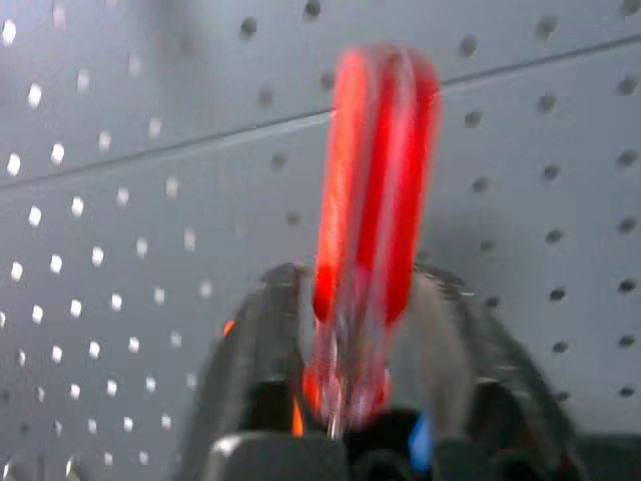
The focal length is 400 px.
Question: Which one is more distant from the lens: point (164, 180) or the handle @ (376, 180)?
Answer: point (164, 180)

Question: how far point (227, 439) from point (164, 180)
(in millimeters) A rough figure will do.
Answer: 130 mm

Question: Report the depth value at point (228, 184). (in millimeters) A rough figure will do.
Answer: 163 mm

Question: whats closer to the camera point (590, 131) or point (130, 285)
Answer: point (590, 131)

